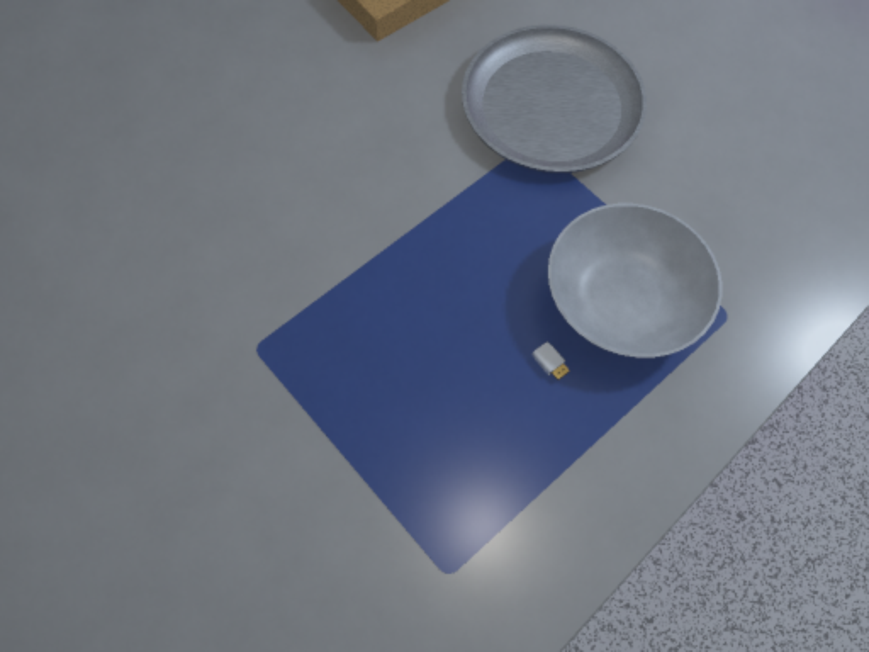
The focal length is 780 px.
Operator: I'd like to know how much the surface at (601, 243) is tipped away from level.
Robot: roughly 39°
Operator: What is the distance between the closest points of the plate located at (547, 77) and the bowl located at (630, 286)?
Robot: roughly 0.063m
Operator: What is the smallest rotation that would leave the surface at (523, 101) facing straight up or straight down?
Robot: roughly 0°
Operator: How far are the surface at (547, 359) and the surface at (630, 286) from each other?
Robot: roughly 0.117m
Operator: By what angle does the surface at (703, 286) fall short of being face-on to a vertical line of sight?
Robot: roughly 53°
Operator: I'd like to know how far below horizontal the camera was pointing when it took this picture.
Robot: roughly 66°
